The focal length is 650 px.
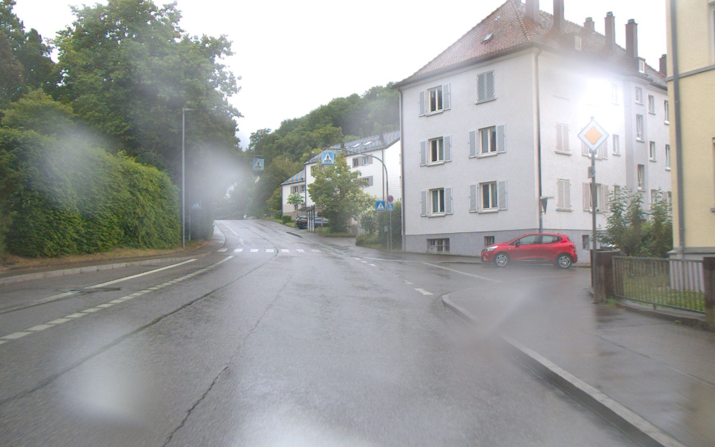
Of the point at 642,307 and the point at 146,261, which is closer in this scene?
the point at 642,307

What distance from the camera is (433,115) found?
36.8m

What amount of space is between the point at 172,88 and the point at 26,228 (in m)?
20.1

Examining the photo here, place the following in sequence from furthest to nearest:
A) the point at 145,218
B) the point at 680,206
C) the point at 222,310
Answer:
the point at 145,218
the point at 680,206
the point at 222,310

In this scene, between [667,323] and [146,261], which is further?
[146,261]

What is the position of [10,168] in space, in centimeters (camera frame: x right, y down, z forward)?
(-976, -147, 1862)

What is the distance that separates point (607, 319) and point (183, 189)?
36.4 meters

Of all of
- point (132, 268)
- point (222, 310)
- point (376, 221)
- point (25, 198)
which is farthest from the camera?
point (376, 221)

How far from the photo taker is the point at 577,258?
27027 mm

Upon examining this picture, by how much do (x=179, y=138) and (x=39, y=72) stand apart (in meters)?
8.89

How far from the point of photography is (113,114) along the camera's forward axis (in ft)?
127

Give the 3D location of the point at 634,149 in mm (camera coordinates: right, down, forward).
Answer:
(15814, -4051, 36796)

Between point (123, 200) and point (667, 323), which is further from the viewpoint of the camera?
point (123, 200)

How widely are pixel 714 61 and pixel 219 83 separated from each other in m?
32.1

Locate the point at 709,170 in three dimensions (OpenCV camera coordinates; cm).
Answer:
(730, -106, 1333)

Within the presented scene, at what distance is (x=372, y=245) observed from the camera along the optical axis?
44.5 m

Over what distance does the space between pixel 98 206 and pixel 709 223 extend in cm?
2100

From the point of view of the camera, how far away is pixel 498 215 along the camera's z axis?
33.1 metres

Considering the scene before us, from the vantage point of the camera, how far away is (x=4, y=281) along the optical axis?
16.8 meters

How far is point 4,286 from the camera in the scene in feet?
53.9

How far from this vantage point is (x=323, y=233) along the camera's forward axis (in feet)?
222

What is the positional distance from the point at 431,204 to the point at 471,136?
4578mm

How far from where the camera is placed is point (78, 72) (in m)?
40.2
